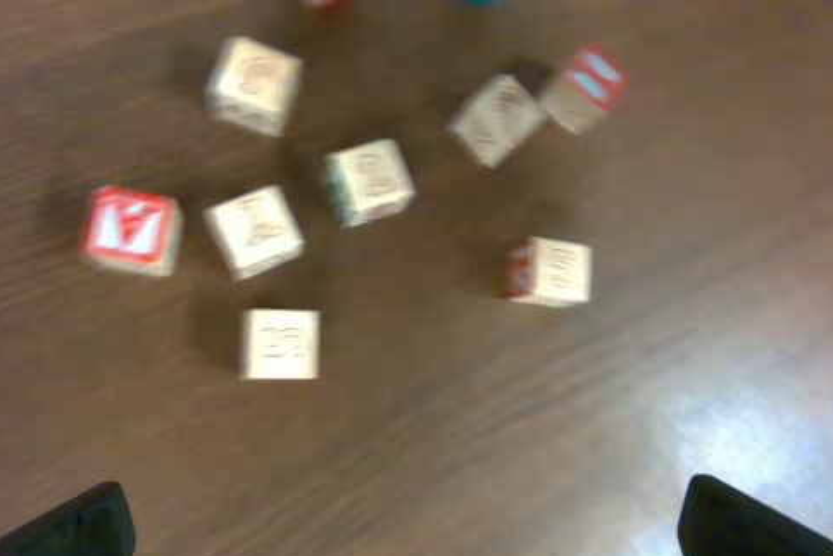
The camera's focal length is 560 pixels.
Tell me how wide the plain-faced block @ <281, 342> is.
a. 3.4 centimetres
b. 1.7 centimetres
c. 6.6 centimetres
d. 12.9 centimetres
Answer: a
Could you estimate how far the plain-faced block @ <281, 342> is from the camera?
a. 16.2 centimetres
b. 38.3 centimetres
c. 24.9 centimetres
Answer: c
